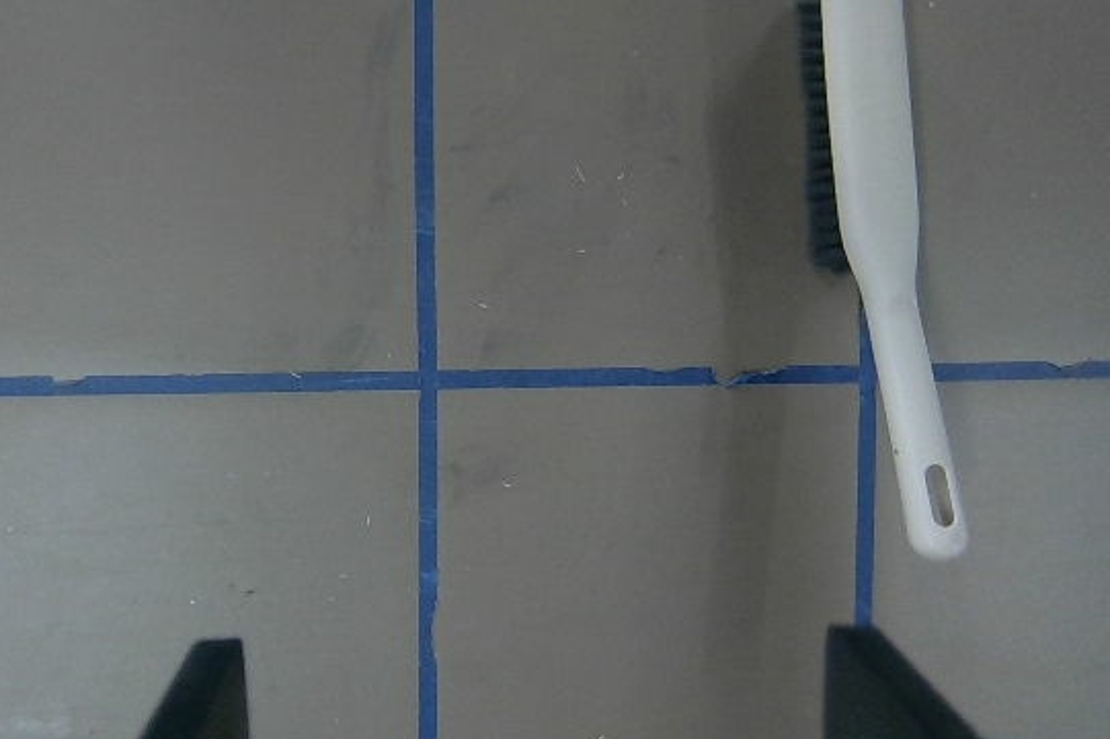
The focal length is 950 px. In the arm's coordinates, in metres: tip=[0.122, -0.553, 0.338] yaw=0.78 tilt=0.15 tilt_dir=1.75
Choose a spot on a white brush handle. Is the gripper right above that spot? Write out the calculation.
White brush handle: at (866, 62)
Spot straight below the gripper: (433, 435)
Gap right in the image: about 0.208 m
Gap up in the image: about 0.178 m
Image right, in the arm's axes = (cos(yaw), sin(yaw)) = (cos(0.78), sin(0.78)) = (0.711, 0.703)
Image up, in the arm's axes = (-sin(yaw), cos(yaw)) = (-0.703, 0.711)
Move = gap right * image right + gap up * image up = 0.208 * (0.711, 0.703) + 0.178 * (-0.703, 0.711) = (0.023, 0.273) m
Target = tip + move = (0.122, -0.553) + (0.023, 0.273) = (0.145, -0.280) m
Length of the move = sqrt(0.023^2 + 0.273^2) = 0.274 m
Lined up (within 0.02 m)? 0.274 >= 0.02, so no
